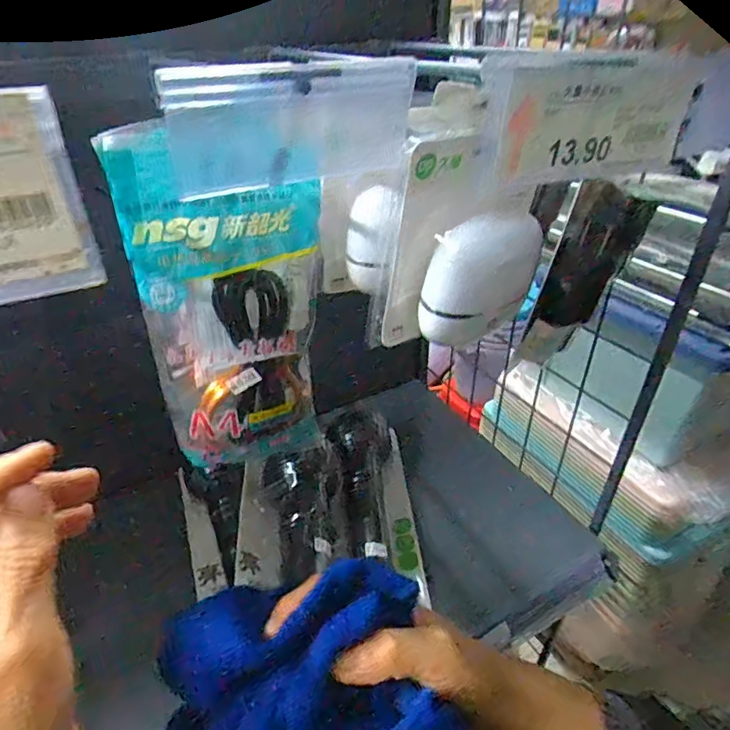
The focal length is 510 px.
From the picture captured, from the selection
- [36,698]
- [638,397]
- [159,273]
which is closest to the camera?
[36,698]

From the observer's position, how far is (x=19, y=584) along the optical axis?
18.4cm

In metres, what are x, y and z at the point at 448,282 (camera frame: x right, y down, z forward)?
(0.043, -0.042, 0.261)

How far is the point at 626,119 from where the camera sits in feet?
0.65

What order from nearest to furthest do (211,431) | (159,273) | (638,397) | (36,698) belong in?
(36,698) < (159,273) < (211,431) < (638,397)

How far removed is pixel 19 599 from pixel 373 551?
32.9 centimetres

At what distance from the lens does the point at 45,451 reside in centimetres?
20.7

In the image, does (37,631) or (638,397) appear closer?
(37,631)

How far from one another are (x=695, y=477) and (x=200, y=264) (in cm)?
137.6

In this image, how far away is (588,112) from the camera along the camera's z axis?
0.19 m

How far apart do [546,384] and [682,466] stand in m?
0.96

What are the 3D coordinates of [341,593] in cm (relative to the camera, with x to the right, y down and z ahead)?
(-1.1, 10.8, 23.9)

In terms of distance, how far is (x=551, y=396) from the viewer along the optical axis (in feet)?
1.84

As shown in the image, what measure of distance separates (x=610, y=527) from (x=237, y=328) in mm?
1280

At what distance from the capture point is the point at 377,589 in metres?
0.24

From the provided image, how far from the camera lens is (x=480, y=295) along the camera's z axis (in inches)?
10.71

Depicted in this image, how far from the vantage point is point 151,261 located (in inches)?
11.21

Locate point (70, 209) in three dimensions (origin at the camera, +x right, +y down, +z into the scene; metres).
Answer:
(-0.068, -0.036, 0.117)

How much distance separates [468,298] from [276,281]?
12.4cm

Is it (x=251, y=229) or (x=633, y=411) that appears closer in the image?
(x=251, y=229)

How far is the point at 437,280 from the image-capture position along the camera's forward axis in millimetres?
261

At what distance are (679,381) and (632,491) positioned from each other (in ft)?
0.98

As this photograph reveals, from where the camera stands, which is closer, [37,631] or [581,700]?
[37,631]
